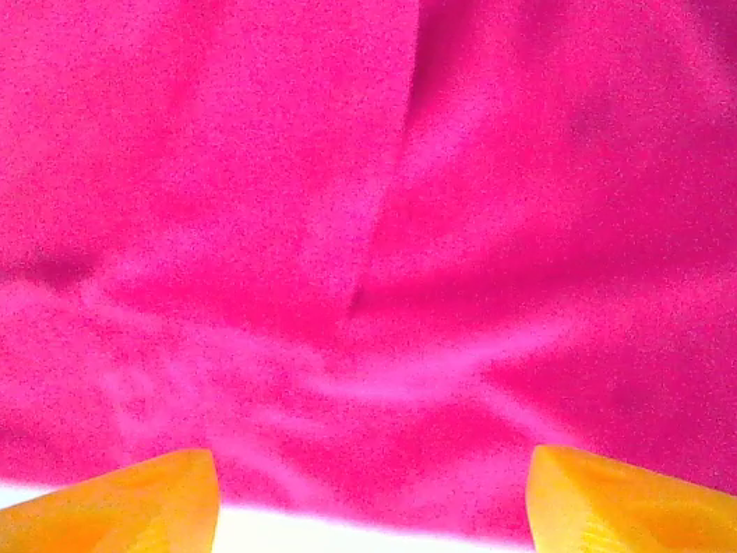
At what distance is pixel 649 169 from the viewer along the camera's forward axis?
0.438 feet

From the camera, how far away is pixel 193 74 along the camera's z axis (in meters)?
0.169

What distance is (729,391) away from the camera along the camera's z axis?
147mm

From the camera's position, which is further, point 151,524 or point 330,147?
point 330,147

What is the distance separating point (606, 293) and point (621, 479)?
0.081 metres

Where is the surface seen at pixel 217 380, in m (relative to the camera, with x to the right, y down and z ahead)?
(-0.061, 0.042, 0.220)

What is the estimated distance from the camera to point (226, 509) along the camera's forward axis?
0.251 m

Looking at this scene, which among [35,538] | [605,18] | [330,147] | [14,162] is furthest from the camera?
[14,162]

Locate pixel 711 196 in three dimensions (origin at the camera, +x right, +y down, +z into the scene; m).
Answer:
(0.082, -0.019, 0.131)

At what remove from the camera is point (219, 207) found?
18.4cm

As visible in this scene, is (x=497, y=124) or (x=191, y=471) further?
(x=497, y=124)

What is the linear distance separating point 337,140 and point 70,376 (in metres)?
0.182

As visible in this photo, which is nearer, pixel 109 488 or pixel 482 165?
pixel 109 488

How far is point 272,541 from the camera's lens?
0.809 ft

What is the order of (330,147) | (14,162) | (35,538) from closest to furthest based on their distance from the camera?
(35,538)
(330,147)
(14,162)

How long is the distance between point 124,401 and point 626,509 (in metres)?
0.230

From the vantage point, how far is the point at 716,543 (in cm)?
6.7

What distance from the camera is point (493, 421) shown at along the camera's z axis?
0.578 feet

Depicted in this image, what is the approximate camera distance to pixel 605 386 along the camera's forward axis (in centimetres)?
15.8

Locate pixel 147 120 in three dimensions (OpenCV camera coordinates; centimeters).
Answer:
(-7.5, -5.2, 18.2)

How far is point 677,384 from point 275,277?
12.5 centimetres

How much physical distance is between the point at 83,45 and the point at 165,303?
95 mm
